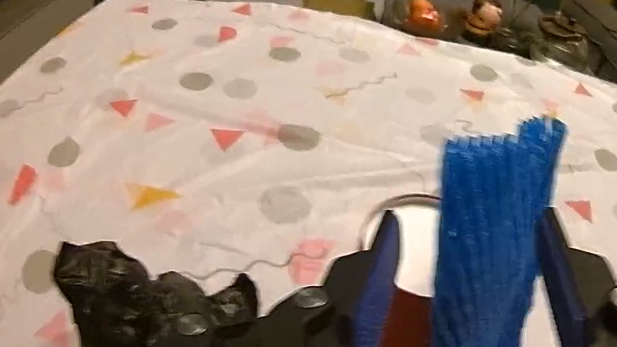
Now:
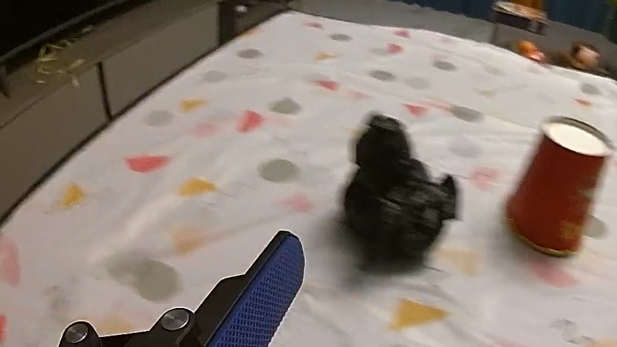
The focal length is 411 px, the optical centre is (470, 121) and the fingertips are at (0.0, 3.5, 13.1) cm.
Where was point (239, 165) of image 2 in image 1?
[4, 264]
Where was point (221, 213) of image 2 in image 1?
out of view
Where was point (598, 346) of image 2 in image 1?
out of view
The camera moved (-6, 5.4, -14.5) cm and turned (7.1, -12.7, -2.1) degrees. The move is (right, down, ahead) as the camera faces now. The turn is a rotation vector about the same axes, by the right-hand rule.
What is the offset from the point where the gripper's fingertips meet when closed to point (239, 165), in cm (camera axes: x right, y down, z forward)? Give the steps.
Same point in image 1: (4, 264)
Lens distortion: too large to triangulate
Estimated depth ≈ 29.3 cm
Right of the camera ≈ -18.7 cm
Down from the camera ≈ 3.6 cm
From the fingertips = (right, down, depth) - fingertips = (-18.7, 3.6, 29.3) - (0.0, 3.5, 13.1) = (-18.7, 0.1, 16.2) cm
Between the fingers? no
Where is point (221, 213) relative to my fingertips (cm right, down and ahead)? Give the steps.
Same point in image 1: out of view, so can't triangulate
Estimated depth ≈ 24.5 cm
Right of the camera ≈ -17.6 cm
Down from the camera ≈ 6.5 cm
From the fingertips = (right, down, depth) - fingertips = (-17.6, 6.5, 24.5) - (0.0, 3.5, 13.1) = (-17.6, 3.0, 11.4) cm
Between the fingers? no
